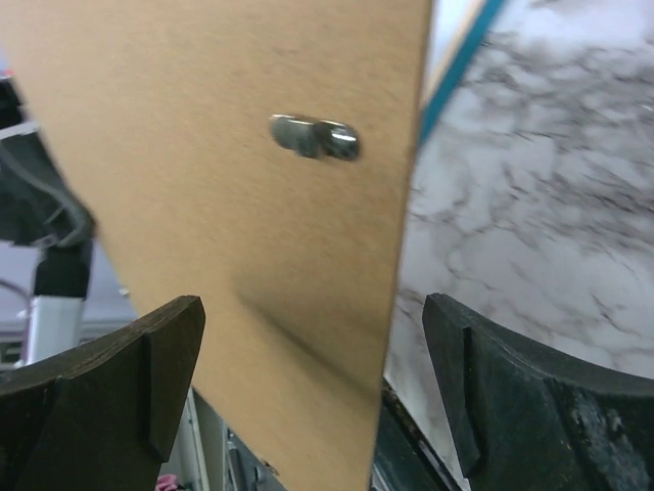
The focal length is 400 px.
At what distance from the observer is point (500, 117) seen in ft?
1.033

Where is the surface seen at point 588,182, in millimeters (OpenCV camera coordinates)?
(164, -41, 253)

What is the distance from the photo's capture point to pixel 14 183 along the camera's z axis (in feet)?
1.095

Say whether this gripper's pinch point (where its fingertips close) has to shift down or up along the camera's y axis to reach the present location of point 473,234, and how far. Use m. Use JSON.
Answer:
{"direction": "up", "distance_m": 0.030}

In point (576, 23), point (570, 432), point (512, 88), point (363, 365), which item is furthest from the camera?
point (512, 88)

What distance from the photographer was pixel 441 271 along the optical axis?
362 mm

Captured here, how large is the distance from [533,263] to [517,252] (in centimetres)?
1.6

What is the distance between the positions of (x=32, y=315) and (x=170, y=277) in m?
0.352

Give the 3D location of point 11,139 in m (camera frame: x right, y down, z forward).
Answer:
(-0.265, -0.090, 0.330)

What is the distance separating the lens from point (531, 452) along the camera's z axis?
72 millimetres

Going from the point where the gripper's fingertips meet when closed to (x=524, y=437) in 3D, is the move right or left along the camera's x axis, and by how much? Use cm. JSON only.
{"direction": "right", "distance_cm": 4.2}

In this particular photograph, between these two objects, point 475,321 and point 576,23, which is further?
point 576,23

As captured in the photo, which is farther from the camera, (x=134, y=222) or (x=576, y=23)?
(x=576, y=23)

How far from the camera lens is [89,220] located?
0.308m

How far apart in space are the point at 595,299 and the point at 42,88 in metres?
0.372

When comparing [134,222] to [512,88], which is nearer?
[134,222]

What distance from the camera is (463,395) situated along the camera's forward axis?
108 millimetres

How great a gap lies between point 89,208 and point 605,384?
0.336 m

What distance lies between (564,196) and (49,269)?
19.74 inches

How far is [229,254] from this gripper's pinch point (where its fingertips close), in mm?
43

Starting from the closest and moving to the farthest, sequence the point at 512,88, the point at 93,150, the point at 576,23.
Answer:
the point at 93,150 < the point at 576,23 < the point at 512,88

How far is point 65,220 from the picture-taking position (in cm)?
33.8

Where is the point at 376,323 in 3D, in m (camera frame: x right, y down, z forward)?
(0.014, 0.022, 0.117)

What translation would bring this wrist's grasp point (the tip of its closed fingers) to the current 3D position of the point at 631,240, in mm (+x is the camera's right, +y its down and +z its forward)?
(181, -24, 81)

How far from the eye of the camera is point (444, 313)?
125 millimetres

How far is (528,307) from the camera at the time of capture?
0.284 metres

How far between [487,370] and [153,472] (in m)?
0.089
